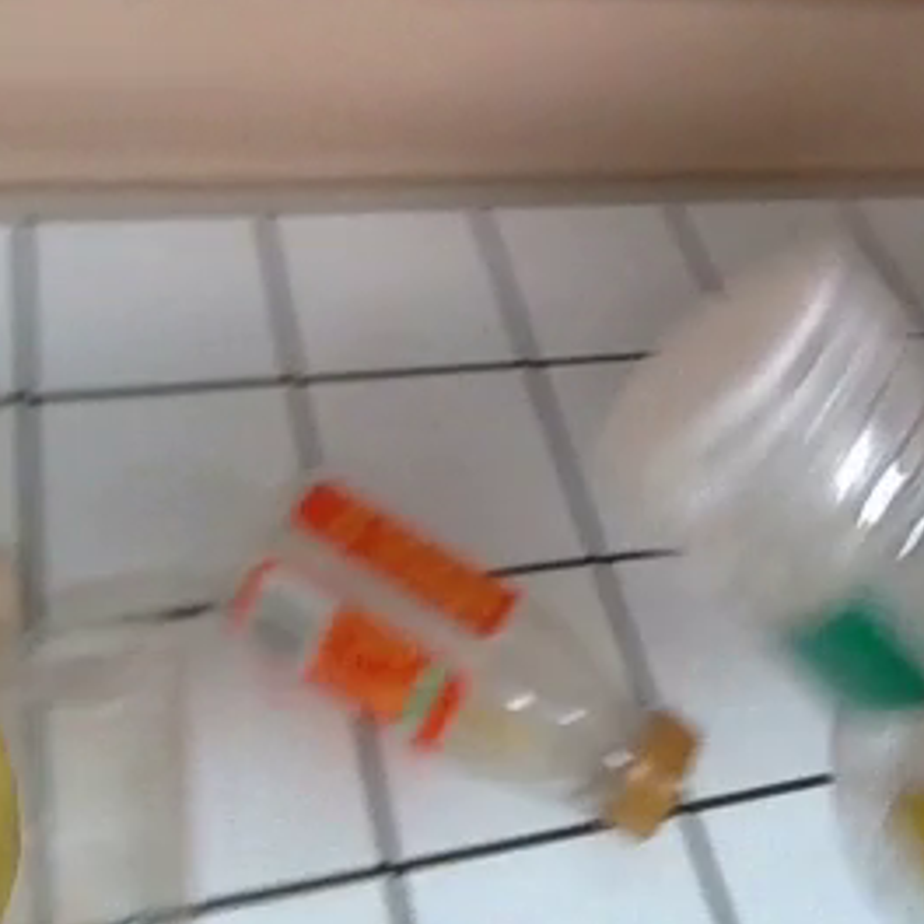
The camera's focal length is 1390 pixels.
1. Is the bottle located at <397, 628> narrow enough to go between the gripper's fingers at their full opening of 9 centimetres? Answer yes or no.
yes
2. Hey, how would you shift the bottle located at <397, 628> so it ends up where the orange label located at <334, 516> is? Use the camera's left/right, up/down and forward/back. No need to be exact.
left 2 centimetres, up 3 centimetres and forward 2 centimetres
